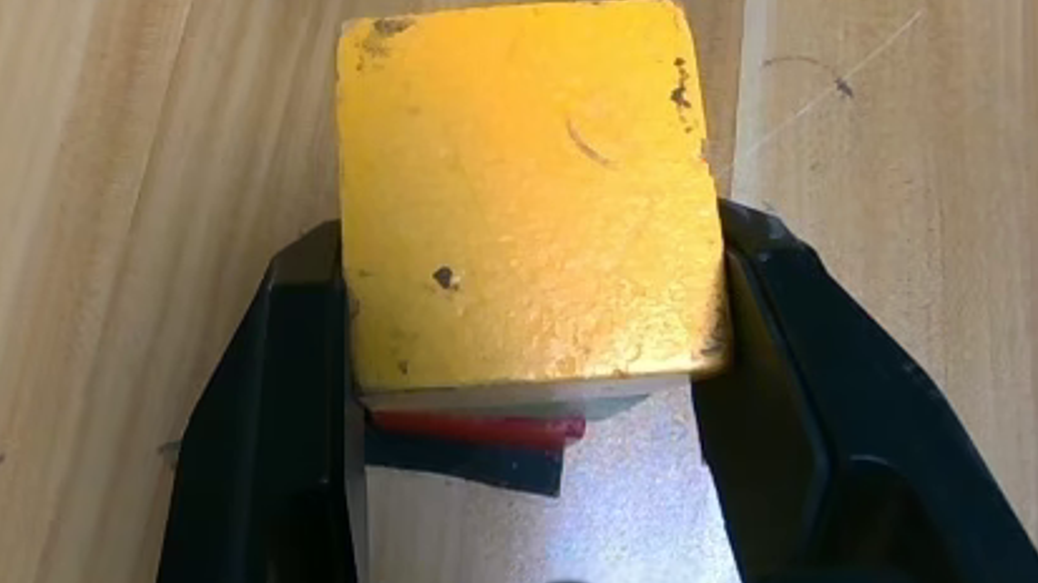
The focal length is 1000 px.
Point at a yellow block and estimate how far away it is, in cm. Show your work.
Pixel: (526, 187)
Opposite edges: (343, 222), (714, 198)
Size in pixels = sqrt((714 - 343)^2 + (222 - 198)^2) = 372 px
Physical size ≈ 4.3 cm
Depth = focal length * physical size / size in pixels = 1000 * 4.3 / 372 = 11.6 cm
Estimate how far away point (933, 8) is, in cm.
25.3
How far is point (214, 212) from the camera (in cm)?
23.5
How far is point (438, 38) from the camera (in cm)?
11.9
